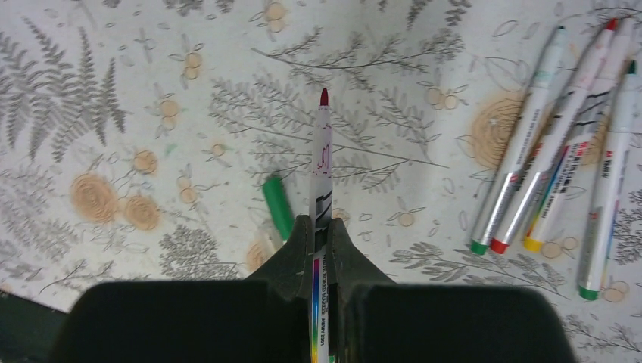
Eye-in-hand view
> What is the depth value of the spot at pixel (144, 85)?
[a] 90.8 cm
[b] 186.0 cm
[c] 44.3 cm
[d] 21.7 cm
[d]
> Along the viewing direction, how far away is the spot at pixel (286, 216)?
[a] 12.5 cm
[b] 21.4 cm
[b]
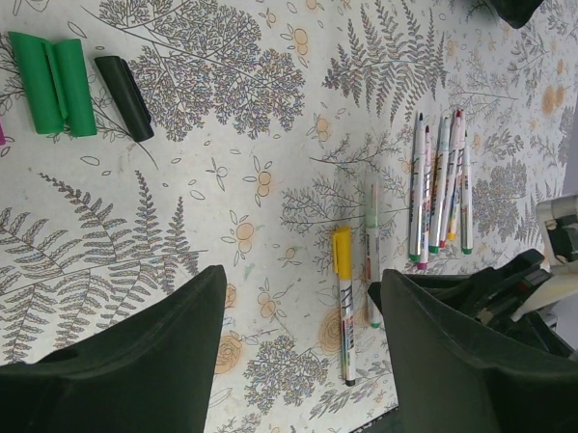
> What is the depth value of the spot at pixel (345, 176)?
[a] 55.7 cm
[b] 31.8 cm
[b]
> Along the viewing direction, how far away is the spot at pixel (559, 13)?
[a] 27.3 cm
[b] 51.9 cm
[b]
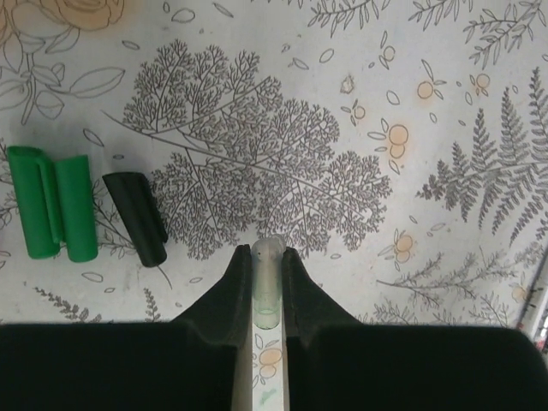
> What is the depth value of the spot at pixel (378, 265)?
[a] 36.7 cm
[b] 19.9 cm
[b]
> Along the viewing direction, how far away is the spot at pixel (251, 226)?
[a] 17.0 cm
[b] 4.5 cm
[c] 8.7 cm
[d] 2.3 cm
[a]
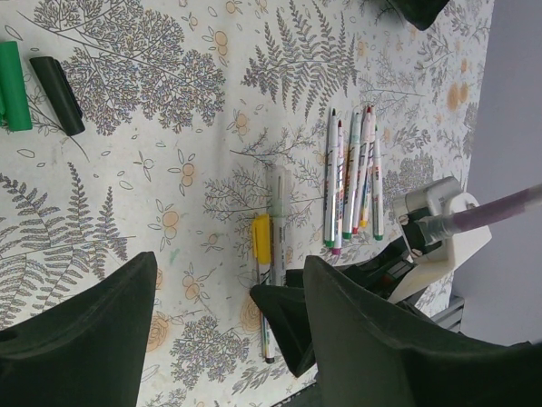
> What is the depth value of the spot at pixel (90, 292)?
[a] 9.7 cm
[b] 4.8 cm
[a]
> Along the viewing direction, how far away is the spot at pixel (239, 12)?
[a] 28.5 cm
[b] 91.4 cm
[c] 51.0 cm
[d] 15.9 cm
[a]
